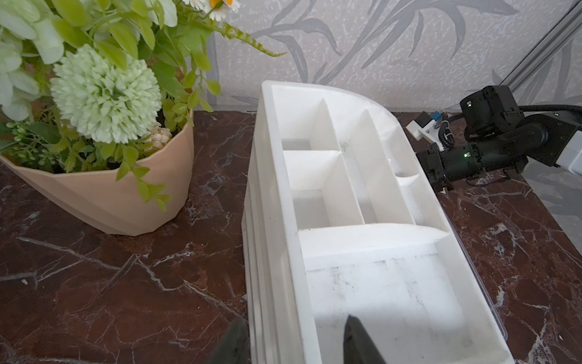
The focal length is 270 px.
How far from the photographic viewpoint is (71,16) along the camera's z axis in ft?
0.51

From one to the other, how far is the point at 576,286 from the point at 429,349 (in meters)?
0.58

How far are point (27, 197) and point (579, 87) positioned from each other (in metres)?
1.13

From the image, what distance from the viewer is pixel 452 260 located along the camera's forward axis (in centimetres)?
23.5

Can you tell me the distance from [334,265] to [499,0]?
679mm

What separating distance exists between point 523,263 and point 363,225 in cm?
55.9

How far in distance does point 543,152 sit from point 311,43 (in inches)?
16.74

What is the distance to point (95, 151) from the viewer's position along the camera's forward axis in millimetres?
255

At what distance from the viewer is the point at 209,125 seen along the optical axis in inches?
21.27

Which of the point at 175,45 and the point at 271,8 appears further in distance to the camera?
the point at 271,8

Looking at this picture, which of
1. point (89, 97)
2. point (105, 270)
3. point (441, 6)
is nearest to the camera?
point (89, 97)

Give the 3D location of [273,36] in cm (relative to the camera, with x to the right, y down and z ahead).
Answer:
(-3.4, -26.3, 51.1)

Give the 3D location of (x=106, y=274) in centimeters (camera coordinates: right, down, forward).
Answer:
(-25.1, 11.7, 36.7)

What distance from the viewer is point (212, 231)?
0.43 meters

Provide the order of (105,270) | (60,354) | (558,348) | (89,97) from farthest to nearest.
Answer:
(558,348) > (105,270) > (60,354) > (89,97)

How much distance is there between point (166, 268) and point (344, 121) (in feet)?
1.03

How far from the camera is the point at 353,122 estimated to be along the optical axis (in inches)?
11.31

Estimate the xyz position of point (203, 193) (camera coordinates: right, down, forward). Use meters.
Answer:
(-0.150, 0.018, 0.460)

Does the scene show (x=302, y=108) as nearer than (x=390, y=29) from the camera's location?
Yes

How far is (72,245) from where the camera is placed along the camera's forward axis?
0.38 meters

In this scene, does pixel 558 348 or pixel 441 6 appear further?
pixel 441 6

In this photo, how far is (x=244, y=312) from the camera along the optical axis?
0.38 m

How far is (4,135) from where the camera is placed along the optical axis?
0.813 feet
